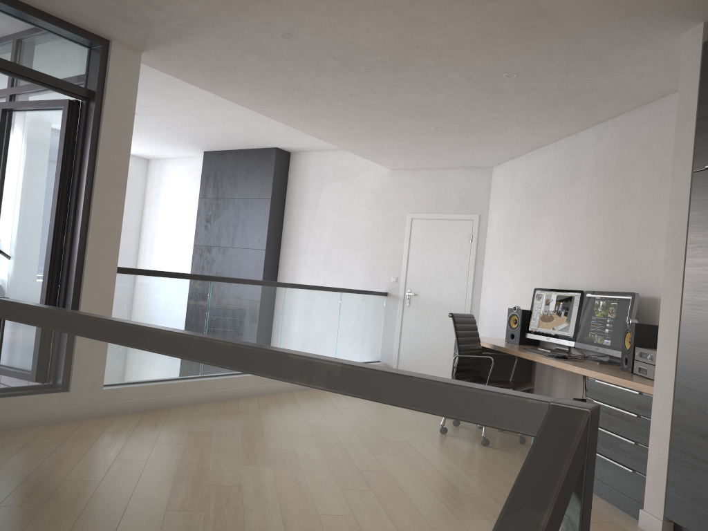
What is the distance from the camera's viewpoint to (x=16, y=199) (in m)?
4.54

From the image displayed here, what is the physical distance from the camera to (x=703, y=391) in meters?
2.97

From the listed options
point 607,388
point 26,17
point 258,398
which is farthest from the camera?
point 26,17

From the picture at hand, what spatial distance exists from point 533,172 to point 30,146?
455 centimetres

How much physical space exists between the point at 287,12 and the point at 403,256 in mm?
4539

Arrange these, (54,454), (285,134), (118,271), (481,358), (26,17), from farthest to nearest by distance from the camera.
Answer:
(285,134) > (481,358) > (118,271) > (26,17) > (54,454)

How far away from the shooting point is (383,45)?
3963 mm

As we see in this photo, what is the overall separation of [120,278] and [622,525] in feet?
12.2

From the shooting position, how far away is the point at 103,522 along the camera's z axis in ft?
4.35

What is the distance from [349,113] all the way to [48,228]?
8.89ft

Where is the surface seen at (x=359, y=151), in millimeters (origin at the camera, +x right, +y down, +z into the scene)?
(68, -1326, 7107)

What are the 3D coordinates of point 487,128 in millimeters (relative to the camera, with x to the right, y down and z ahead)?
(1228, -1260, 5629)

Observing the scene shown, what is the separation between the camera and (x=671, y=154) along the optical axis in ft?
14.0

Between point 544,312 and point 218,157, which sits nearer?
point 544,312

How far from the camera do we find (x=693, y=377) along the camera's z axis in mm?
3040

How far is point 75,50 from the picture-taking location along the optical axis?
4.30 m

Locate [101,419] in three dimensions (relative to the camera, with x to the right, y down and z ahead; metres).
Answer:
(-0.56, 0.34, 1.36)

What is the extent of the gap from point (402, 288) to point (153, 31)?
456 cm

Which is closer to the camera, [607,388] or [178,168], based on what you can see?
[607,388]

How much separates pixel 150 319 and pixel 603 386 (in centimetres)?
337

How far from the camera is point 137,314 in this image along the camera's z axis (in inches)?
188

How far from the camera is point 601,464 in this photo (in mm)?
3691

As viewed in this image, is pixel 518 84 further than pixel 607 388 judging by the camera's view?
Yes
